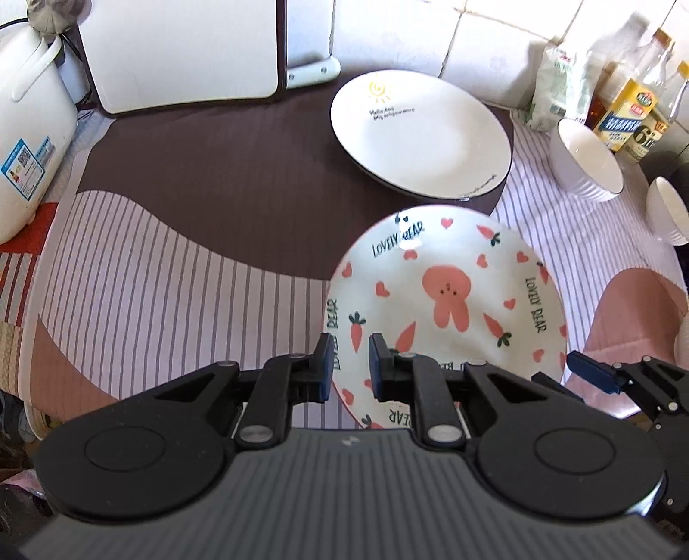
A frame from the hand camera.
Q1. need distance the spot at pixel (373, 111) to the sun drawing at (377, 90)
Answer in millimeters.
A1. 35

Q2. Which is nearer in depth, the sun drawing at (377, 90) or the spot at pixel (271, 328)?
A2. spot at pixel (271, 328)

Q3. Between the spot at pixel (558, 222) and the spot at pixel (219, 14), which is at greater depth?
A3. spot at pixel (558, 222)

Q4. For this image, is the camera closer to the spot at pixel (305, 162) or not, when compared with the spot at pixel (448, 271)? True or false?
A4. False.

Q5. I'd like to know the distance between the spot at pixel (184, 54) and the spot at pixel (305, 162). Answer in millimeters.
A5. 203

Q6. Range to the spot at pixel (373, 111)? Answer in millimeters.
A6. 340

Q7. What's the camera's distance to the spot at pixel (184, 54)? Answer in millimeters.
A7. 275

